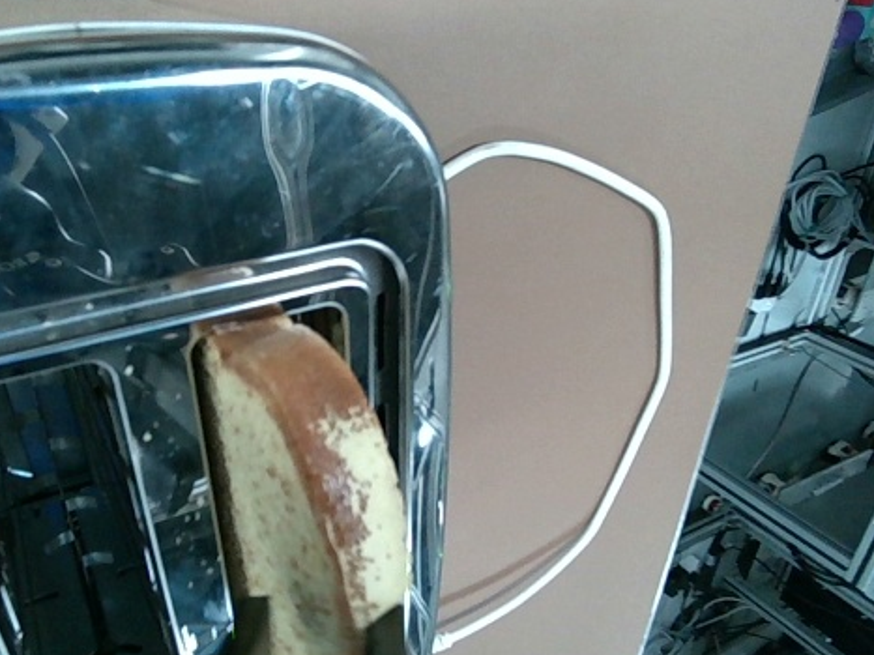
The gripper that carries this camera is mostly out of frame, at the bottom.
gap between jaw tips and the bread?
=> From the fingertips, the distance to the bread comes to 5.0 cm.
